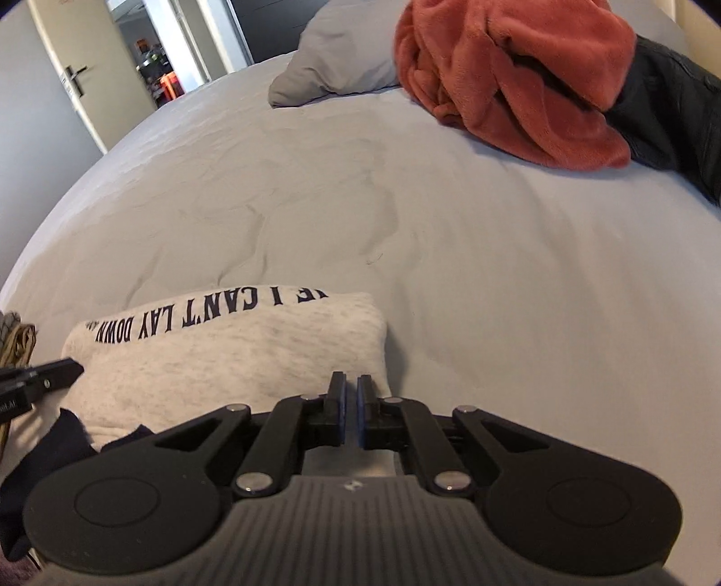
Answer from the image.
- Between the surface at (597,505) and the surface at (195,181), what's closest to the camera?
- That would be the surface at (597,505).
- Give me the range from the camera to the surface at (466,321). Report lengths in mm. No need to be exact.
- It's roughly 198 mm from the lens.
- Please tell me whether the surface at (252,75) or the surface at (414,281) is farther from the camera.
- The surface at (252,75) is the more distant one.
- Report the depth value at the surface at (387,206). Report lengths in mm. No need to be exact.
- It's 282 mm away.
- Judging from the image, how far is the surface at (414,281) from the surface at (195,181) in mm? No need to be exact.
- roughly 377 mm
- Tell me if the surface at (135,280) is nearer to the camera than 250 mm. Return a boolean.
- false
